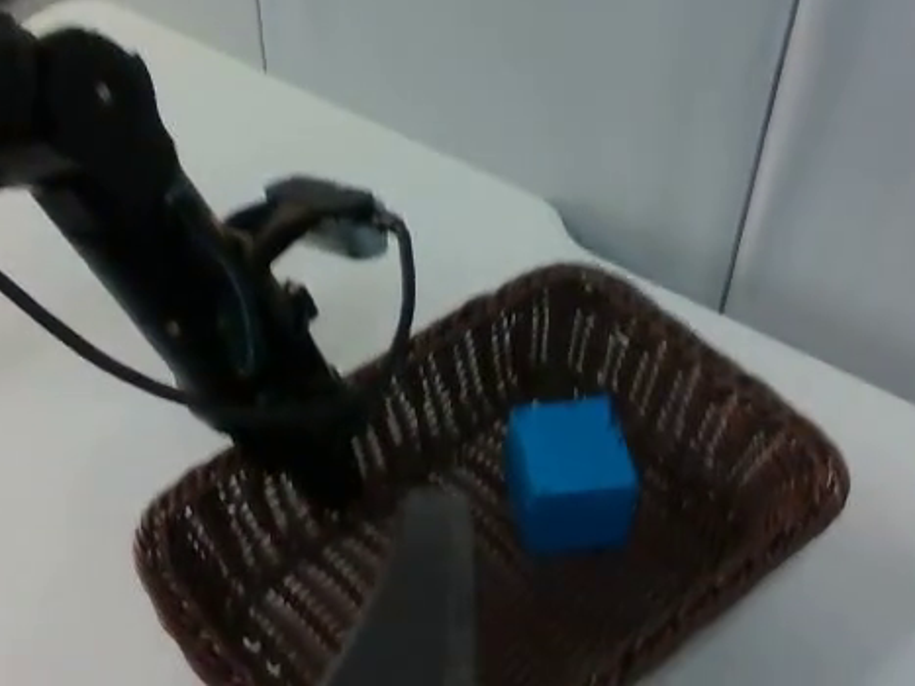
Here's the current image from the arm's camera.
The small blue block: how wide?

Roughly 6.5 cm.

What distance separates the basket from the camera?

Roughly 58.0 cm.

